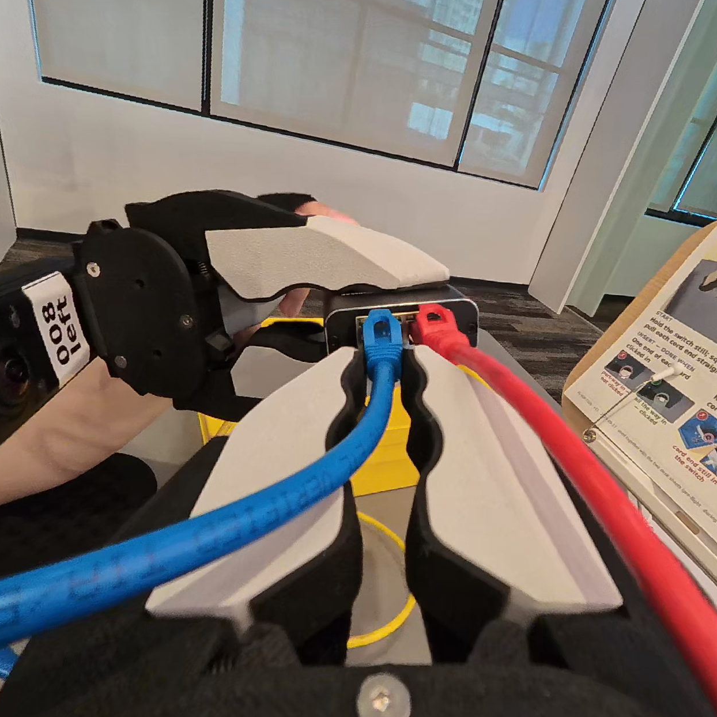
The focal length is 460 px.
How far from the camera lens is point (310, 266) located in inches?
6.89

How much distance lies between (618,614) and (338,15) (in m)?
3.089

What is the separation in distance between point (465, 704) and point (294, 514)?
3.5 centimetres

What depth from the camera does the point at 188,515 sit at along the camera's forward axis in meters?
0.078

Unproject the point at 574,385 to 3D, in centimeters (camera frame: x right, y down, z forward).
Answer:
(21.3, 2.8, 43.8)

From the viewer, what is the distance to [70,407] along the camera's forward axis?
1.094 feet

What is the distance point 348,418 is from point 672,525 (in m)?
0.335

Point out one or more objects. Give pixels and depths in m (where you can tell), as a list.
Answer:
- switch (401, 318): 0.156 m
- thick blue ethernet cord (380, 402)
- thick red ethernet cord (543, 431)

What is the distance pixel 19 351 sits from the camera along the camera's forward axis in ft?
0.530

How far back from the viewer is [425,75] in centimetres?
280.1

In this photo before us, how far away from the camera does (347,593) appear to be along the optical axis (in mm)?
76

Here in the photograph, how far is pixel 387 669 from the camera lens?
2.01 inches

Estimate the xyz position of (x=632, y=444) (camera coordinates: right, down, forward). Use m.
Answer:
(0.233, 0.073, 0.372)

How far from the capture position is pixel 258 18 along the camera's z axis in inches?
97.00

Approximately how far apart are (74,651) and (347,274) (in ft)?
0.442
